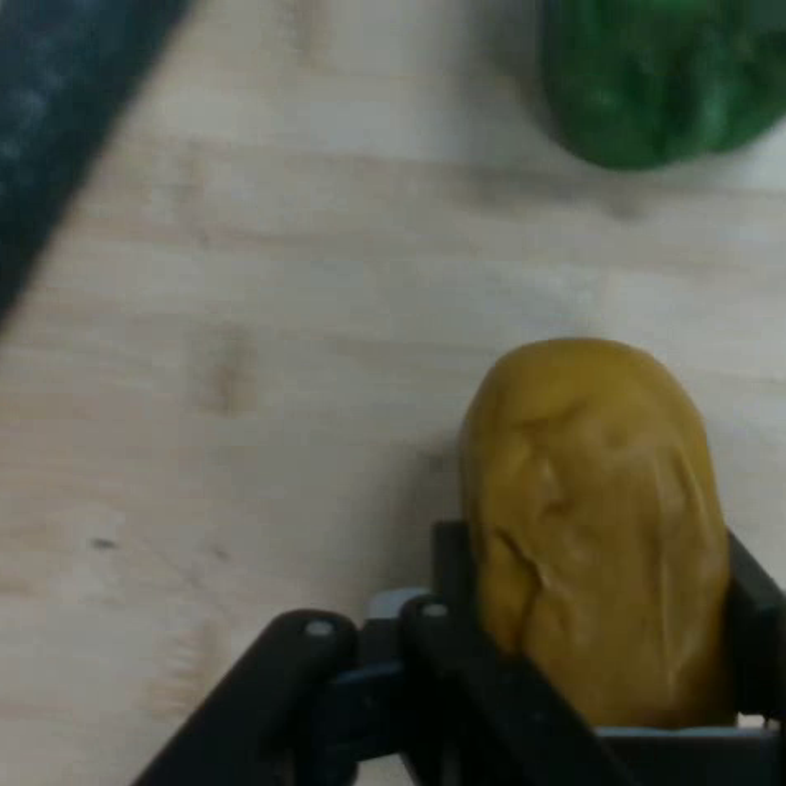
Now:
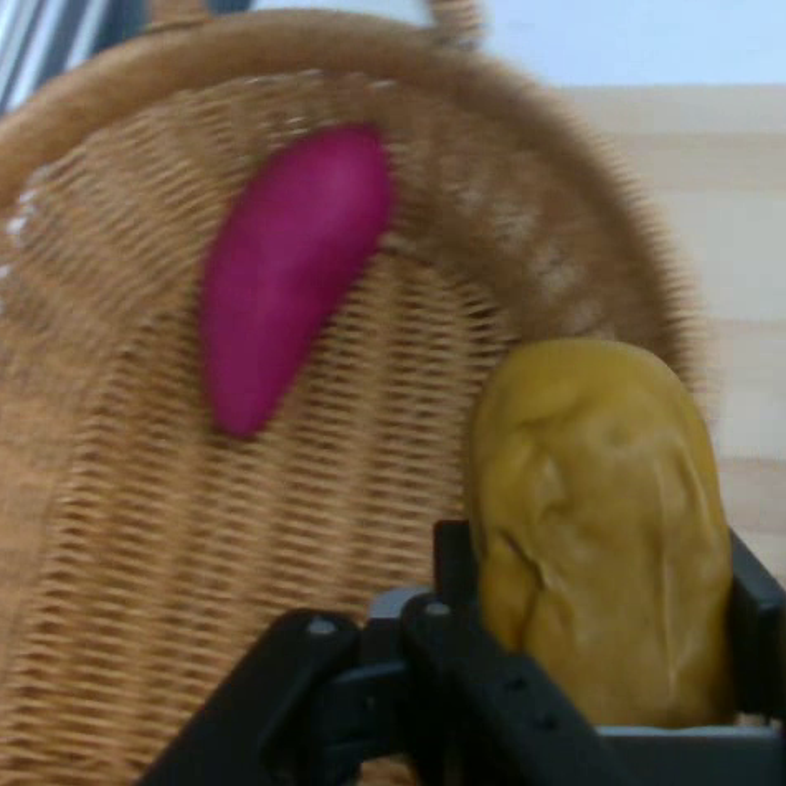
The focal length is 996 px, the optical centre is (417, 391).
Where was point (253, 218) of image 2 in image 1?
out of view
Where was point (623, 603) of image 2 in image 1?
moved
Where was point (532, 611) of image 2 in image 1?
moved
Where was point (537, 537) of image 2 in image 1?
moved
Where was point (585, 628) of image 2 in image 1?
moved
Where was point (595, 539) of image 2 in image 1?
moved
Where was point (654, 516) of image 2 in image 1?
moved
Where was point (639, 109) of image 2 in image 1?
out of view
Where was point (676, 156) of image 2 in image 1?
out of view
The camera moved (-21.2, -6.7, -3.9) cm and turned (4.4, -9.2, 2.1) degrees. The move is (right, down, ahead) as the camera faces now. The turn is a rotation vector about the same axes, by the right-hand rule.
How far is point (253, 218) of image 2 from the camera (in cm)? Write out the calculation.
In image 1: out of view, so can't triangulate
Depth ~ 33.3 cm
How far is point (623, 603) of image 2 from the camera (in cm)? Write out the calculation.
In image 1: it moved, so can't triangulate
Depth ~ 14.5 cm
